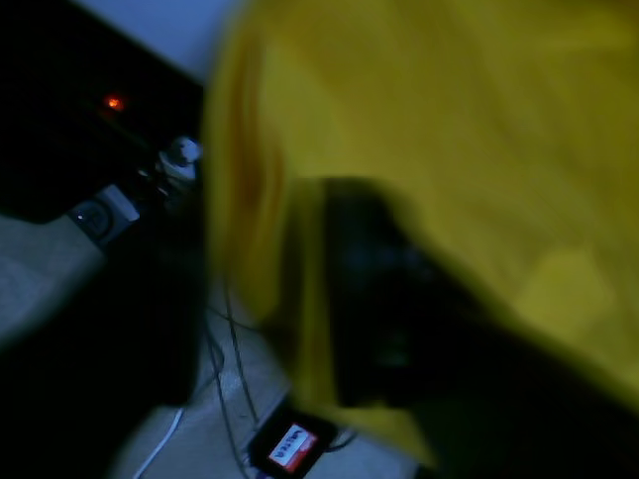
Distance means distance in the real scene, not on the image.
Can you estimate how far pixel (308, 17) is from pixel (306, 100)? 0.7 inches
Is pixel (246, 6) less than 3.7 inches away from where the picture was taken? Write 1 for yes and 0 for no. 0
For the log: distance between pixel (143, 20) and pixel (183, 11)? 0.4 inches
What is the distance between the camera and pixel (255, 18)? 4.7 inches
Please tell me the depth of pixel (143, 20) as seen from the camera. 4.8 inches
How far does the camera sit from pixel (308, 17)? 4.8 inches
